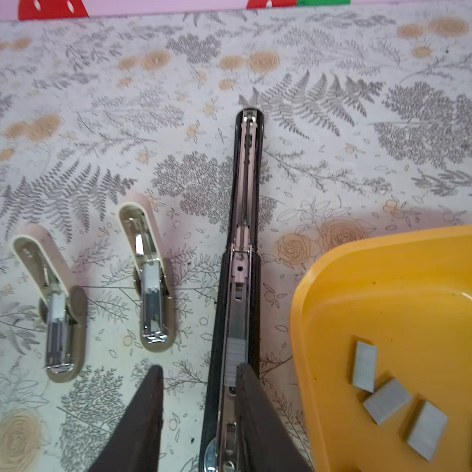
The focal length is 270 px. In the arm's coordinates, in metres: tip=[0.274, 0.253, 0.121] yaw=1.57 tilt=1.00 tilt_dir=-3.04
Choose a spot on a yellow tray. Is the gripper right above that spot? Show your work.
Yellow tray: at (464, 299)
Going straight down, the gripper lands at: (219, 384)
Gap right in the image ≈ 0.173 m
Gap up in the image ≈ 0.048 m
Image right, in the arm's axes = (cos(yaw), sin(yaw)) = (cos(1.57), sin(1.57)) = (0.001, 1.000)
Image up, in the arm's axes = (-sin(yaw), cos(yaw)) = (-1.000, 0.001)
Move = gap right · image right + gap up · image up = 0.173 · (0.001, 1.000) + 0.048 · (-1.000, 0.001) = (-0.048, 0.173) m
Goal = tip + move = (0.274, 0.253) + (-0.048, 0.173) = (0.226, 0.426) m
Length of the move = √((-0.048)² + 0.173²) = 0.180 m
Lined up (within 0.02 m)? 0.180 ≥ 0.02, so no
